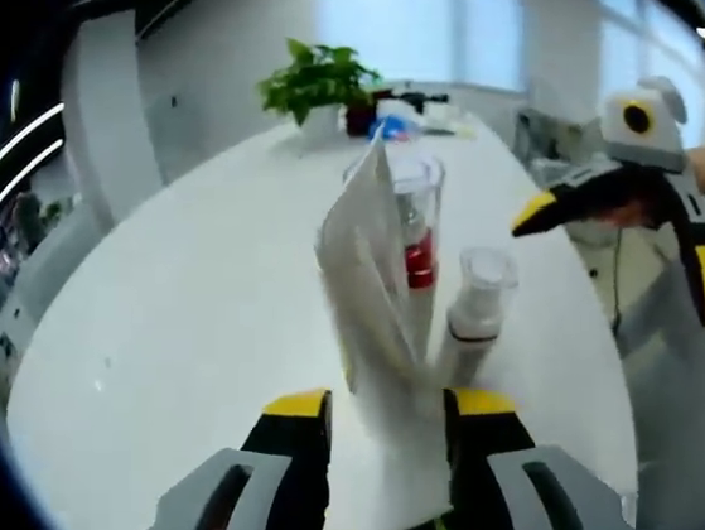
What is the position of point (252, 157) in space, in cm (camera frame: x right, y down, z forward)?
(-35.1, -37.3, 83.2)

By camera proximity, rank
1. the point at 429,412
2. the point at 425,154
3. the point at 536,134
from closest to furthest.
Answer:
the point at 429,412, the point at 425,154, the point at 536,134

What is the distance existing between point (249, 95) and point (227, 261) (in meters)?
2.32

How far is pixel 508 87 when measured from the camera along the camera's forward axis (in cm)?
148.5

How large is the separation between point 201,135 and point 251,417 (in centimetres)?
291.2

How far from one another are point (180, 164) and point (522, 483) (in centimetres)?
336.9

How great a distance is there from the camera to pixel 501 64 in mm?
1382

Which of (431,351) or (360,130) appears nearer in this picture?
(431,351)

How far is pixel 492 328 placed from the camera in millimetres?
122

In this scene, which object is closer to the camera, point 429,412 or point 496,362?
point 429,412

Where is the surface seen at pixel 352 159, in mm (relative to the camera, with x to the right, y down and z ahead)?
(-4, -264, 638)

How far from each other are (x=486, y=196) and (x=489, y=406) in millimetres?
428

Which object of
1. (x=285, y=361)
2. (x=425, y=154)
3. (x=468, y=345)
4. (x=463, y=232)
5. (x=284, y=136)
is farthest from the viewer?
(x=284, y=136)

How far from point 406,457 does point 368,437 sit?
0.105ft

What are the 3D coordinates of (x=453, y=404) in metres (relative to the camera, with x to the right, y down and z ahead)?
(0.039, 0.055, 0.090)

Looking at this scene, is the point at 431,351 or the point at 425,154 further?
the point at 425,154

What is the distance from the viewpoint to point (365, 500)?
12.8 centimetres

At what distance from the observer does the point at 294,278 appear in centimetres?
31.2

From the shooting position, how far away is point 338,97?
0.69m

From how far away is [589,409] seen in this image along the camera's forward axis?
13.3 cm

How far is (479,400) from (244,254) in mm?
356

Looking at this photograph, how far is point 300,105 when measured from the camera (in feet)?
2.19

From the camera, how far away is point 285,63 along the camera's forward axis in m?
1.72
